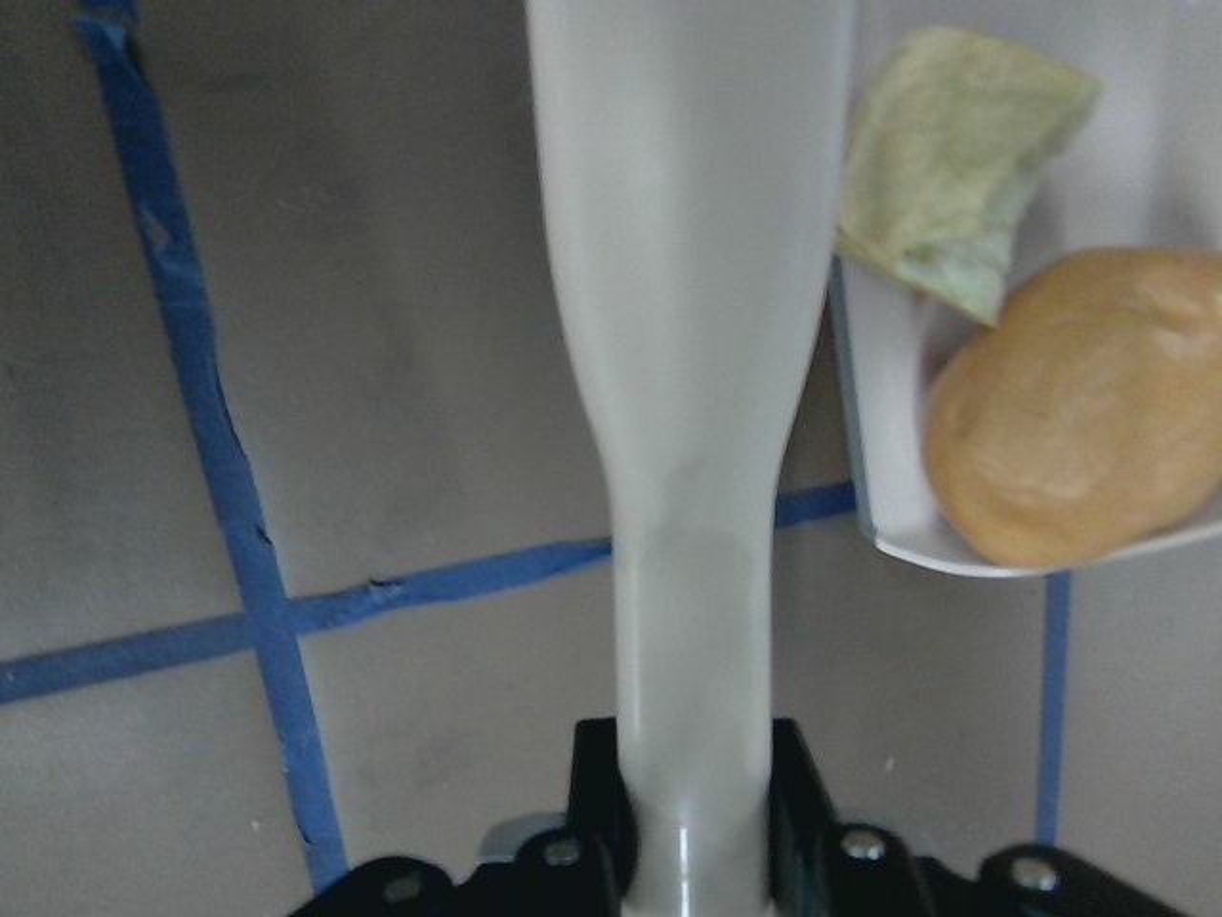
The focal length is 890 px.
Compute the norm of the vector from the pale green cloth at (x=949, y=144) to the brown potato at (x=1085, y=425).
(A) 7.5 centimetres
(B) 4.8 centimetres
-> A
